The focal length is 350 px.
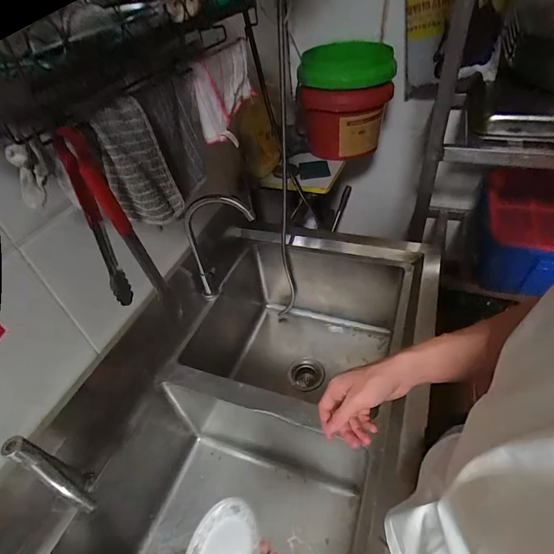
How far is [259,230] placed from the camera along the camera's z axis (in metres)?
1.070

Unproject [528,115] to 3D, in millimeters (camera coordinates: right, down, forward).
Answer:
(603, -387, 848)

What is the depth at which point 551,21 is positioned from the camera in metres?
1.011

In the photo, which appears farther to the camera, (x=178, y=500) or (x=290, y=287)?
(x=290, y=287)

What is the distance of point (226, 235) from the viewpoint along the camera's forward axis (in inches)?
41.94

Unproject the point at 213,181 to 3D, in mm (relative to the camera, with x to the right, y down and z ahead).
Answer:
(-195, -296, 1093)

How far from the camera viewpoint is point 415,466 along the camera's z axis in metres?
0.597

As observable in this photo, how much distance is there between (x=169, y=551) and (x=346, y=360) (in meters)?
0.662

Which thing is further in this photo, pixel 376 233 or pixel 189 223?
pixel 376 233

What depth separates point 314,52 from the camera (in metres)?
1.132

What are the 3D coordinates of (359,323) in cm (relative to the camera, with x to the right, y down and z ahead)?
(26.2, 14.8, 111.9)

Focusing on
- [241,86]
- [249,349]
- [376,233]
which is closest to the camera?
[241,86]

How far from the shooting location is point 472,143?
35.29 inches

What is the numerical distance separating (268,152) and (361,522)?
3.011ft

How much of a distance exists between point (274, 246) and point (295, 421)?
57.5cm

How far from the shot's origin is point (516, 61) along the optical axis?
3.410 ft

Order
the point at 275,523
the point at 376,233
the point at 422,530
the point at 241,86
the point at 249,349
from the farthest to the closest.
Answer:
the point at 376,233, the point at 249,349, the point at 275,523, the point at 241,86, the point at 422,530

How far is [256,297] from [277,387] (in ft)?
1.008

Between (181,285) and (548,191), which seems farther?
(548,191)

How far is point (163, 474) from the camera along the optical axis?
0.843 m

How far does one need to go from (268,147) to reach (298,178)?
0.138 meters

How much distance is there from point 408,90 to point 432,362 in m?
1.117

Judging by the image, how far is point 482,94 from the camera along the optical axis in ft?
3.411
